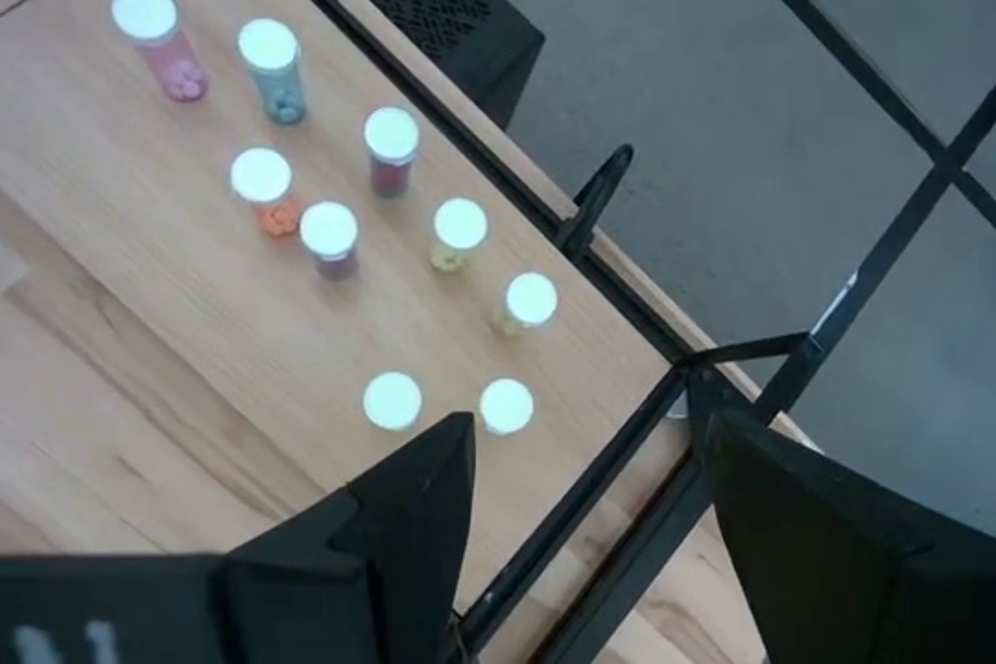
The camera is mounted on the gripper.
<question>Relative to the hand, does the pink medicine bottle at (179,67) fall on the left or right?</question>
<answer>Left</answer>
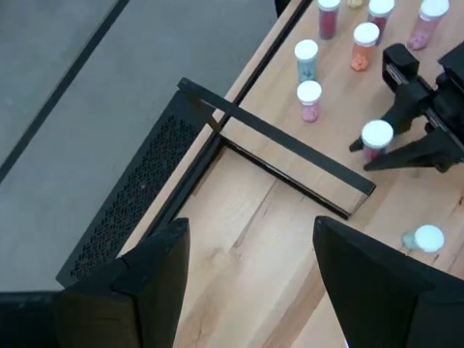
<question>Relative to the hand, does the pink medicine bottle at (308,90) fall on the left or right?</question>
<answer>Right</answer>
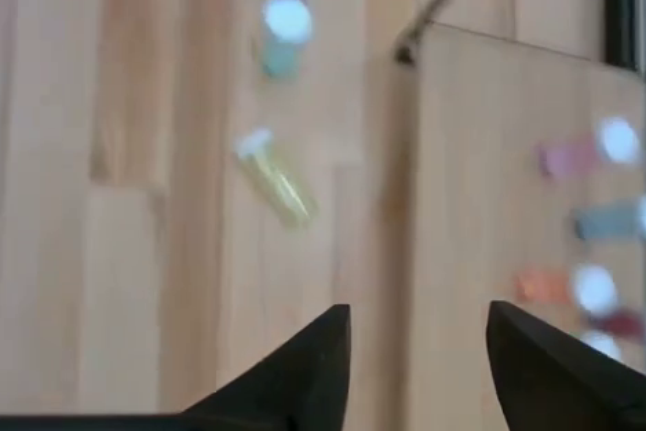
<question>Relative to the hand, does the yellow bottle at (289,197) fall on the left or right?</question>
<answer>Left</answer>
